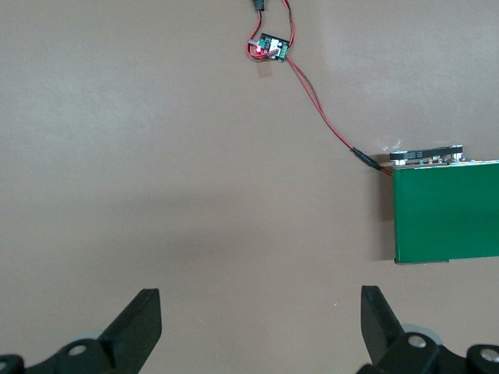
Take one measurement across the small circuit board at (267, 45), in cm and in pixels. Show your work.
Real span ~ 4.9 cm
Edges: (258, 42), (286, 52)
Span in pixels = sqrt((286 - 258)**2 + (52 - 42)**2) = 30 px
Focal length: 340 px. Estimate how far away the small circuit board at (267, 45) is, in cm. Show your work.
Distance = focal length * real span / span in pixels = 340 * 4.9 / 30 = 55.5 cm
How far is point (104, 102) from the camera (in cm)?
58.9
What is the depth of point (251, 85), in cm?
57.8
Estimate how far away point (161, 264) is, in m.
0.62
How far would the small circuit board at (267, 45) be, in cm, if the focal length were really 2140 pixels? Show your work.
Distance = focal length * real span / span in pixels = 2140 * 4.9 / 30 = 349.5 cm
